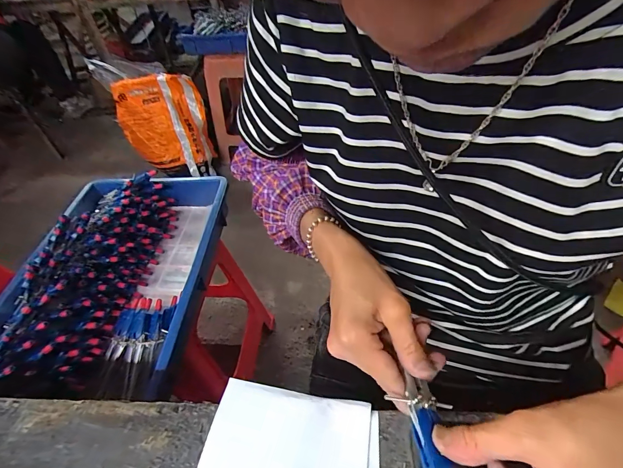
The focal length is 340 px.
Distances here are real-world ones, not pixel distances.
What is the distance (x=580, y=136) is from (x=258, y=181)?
29.1 cm

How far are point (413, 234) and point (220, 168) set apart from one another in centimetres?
128.5

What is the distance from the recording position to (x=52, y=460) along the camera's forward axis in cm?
27.4

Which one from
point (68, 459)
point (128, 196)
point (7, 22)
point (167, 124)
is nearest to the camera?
point (68, 459)

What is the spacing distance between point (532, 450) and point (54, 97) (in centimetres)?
244.0

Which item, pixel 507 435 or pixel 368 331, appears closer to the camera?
pixel 507 435

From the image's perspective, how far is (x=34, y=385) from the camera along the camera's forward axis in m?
0.393

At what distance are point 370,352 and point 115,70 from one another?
5.454 feet

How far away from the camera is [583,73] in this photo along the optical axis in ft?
0.546

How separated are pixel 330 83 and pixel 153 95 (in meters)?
1.263

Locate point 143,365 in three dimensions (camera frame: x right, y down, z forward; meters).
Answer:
(-0.224, 0.176, 0.451)

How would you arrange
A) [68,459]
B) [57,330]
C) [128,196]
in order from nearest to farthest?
[68,459]
[57,330]
[128,196]

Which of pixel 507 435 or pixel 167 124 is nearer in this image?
pixel 507 435

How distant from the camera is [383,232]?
0.311 m

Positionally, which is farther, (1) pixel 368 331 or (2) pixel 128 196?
(2) pixel 128 196

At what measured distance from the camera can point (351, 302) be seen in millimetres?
256

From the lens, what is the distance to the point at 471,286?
28.7cm

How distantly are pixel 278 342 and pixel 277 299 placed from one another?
0.458ft

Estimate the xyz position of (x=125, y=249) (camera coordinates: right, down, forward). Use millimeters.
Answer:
(-298, 24, 541)

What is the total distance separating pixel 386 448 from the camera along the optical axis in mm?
269

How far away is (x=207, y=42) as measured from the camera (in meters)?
1.295

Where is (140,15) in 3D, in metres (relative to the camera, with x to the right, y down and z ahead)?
(-1.097, -1.400, 2.171)

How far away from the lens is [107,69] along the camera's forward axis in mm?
1396
